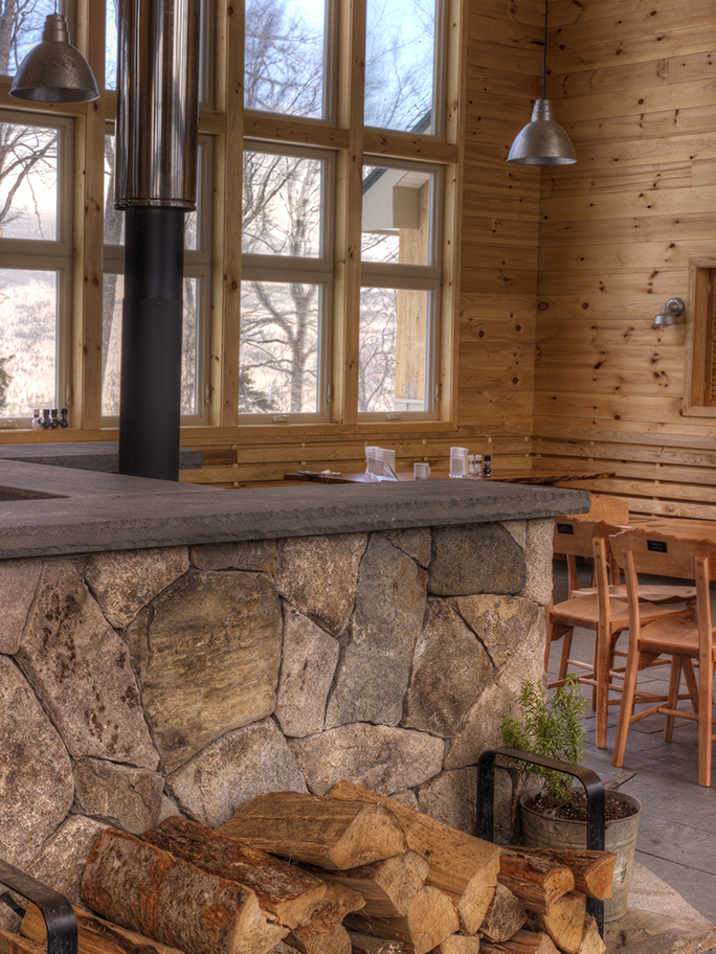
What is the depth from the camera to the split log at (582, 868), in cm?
283.2
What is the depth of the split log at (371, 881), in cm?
247.7
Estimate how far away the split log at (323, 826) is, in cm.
254.9
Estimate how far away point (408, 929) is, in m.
2.512
